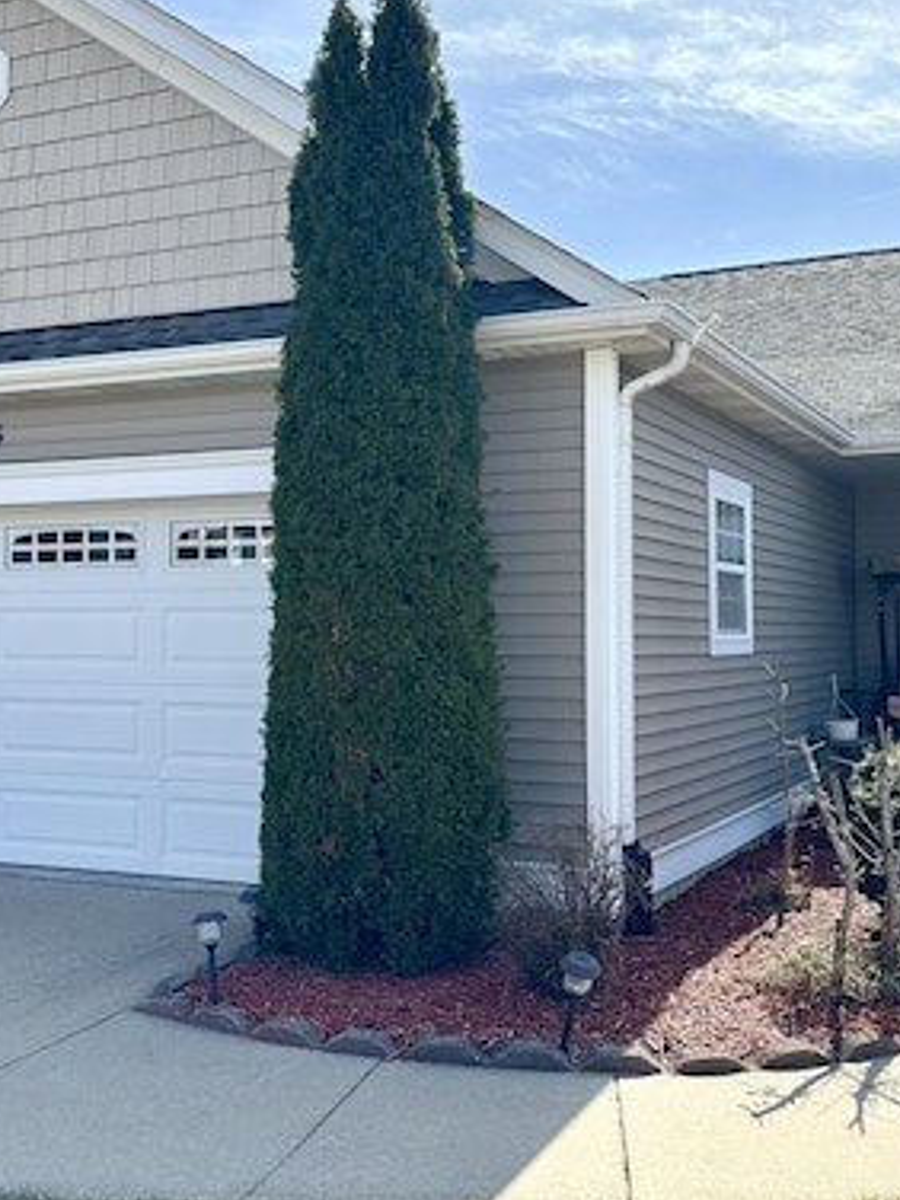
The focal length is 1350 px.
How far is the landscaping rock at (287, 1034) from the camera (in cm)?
520.7
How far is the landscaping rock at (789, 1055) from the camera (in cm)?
491.8
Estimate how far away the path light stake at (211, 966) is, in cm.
532.0
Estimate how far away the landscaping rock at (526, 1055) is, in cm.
491.8
